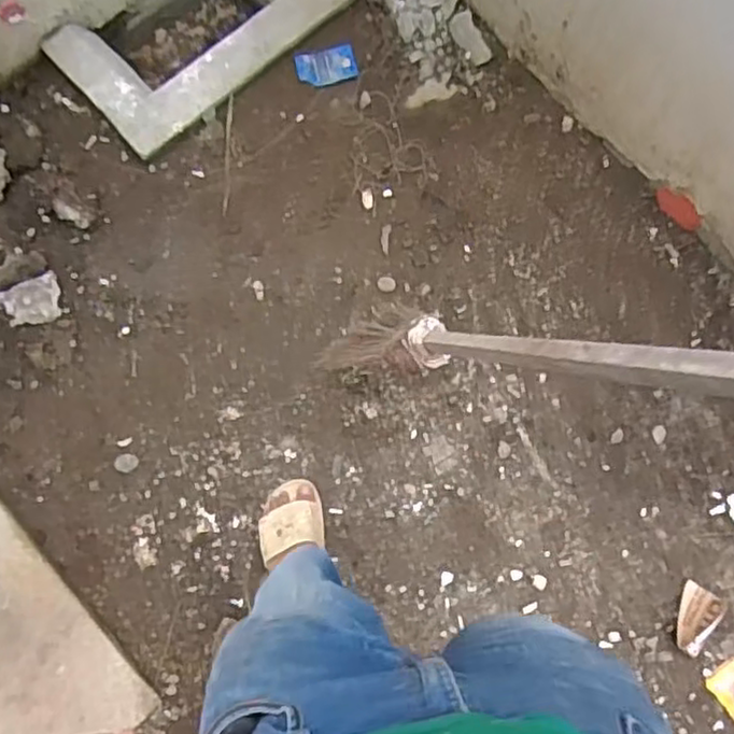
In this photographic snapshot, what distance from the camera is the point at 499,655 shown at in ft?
2.13

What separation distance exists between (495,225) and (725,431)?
1.994 feet

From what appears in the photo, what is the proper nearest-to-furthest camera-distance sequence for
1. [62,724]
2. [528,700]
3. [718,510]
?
[528,700], [62,724], [718,510]

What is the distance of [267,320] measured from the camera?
4.798 ft

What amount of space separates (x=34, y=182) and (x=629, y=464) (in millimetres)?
1283

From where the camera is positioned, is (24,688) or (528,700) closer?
(528,700)

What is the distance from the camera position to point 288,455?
1.41m

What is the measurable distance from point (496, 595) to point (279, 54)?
115.4 cm

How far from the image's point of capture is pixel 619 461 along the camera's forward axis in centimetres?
142.6

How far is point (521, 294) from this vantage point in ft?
4.87

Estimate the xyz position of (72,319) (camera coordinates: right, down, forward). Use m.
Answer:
(-0.574, -0.093, 1.441)

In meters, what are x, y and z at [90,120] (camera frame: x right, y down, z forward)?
(-0.558, -0.499, 1.494)

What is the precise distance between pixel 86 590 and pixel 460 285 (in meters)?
0.92

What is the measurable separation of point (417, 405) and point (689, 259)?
631mm

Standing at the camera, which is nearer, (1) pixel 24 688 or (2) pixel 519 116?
(1) pixel 24 688

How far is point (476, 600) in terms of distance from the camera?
53.89 inches

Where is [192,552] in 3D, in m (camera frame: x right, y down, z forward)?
(-0.326, 0.346, 1.379)

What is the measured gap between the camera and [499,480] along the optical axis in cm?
141.2

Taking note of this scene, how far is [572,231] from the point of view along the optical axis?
1.52 metres

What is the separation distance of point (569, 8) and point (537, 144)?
271 millimetres

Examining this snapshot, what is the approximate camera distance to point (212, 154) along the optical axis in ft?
4.94

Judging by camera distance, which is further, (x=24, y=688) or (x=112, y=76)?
(x=112, y=76)

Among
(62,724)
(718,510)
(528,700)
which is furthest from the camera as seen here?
(718,510)
